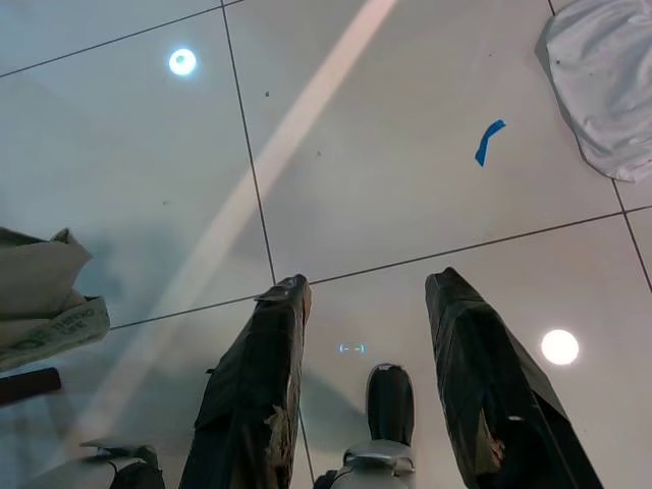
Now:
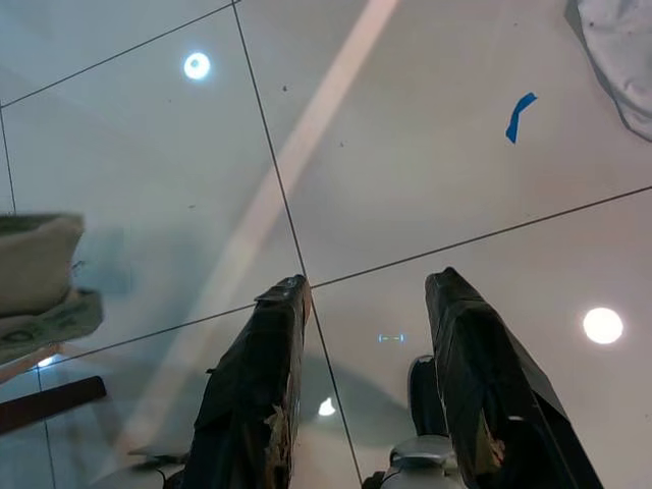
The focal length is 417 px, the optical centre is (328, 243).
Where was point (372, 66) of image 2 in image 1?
[353, 80]
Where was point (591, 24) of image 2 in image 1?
[557, 62]
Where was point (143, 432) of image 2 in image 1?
[96, 427]
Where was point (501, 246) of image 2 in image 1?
[464, 262]
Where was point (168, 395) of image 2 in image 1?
[126, 391]
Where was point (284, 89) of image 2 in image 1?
[267, 94]
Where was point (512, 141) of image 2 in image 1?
[481, 164]
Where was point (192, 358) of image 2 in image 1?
[153, 354]
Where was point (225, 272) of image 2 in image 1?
[194, 270]
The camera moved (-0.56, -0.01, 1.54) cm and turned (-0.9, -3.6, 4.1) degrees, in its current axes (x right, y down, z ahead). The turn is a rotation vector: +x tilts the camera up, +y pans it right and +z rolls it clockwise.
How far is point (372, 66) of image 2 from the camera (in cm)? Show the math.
In image 1: (353, 80)
Lens distortion: small
Without the rotation = (353, 80) rotated by (0.9, 3.6, -4.1) degrees = (368, 69)
Disparity in x = 368 − 372 = -4 px, too small to triangulate
Estimated depth ≈ 72.2 cm
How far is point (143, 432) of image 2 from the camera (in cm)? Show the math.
In image 1: (96, 427)
Lens distortion: small
Without the rotation = (96, 427) rotated by (0.9, 3.6, -4.1) degrees = (143, 428)
Disparity in y = 428 − 432 = -4 px, too small to triangulate
Estimated depth ≈ 77.6 cm
